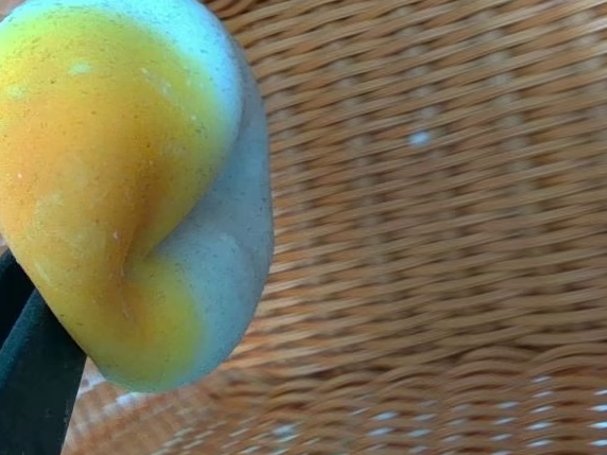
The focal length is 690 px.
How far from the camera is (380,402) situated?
0.653 feet

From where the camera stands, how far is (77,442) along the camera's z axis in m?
0.22

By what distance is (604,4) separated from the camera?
6.44 inches

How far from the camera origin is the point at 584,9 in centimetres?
16.5

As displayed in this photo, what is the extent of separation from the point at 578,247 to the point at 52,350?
136mm

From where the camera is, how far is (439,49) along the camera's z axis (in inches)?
7.32

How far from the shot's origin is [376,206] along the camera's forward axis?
0.20 m

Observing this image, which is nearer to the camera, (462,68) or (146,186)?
(146,186)

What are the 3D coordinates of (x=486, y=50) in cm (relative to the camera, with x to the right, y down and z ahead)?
(4.8, -4.7, 17.9)

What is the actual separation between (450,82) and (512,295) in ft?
0.20

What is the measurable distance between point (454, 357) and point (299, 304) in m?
0.05

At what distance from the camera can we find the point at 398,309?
20.6cm

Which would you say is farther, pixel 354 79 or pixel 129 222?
pixel 354 79

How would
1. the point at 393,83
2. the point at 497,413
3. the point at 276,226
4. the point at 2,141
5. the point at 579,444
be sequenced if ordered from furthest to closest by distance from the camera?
the point at 276,226 > the point at 393,83 > the point at 497,413 > the point at 579,444 > the point at 2,141

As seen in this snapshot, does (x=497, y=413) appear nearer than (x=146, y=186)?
No

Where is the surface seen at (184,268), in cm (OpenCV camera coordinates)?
(-1.5, 0.5, 8.9)

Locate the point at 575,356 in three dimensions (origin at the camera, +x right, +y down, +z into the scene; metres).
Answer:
(0.071, 0.034, 0.176)

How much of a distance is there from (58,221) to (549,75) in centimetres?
13.7

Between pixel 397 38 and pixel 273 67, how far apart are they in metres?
0.04

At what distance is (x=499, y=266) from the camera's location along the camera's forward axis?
188 millimetres

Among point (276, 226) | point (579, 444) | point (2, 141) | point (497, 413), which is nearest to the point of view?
point (2, 141)

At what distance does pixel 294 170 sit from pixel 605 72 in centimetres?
9.5

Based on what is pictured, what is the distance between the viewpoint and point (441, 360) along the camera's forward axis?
20.2 cm
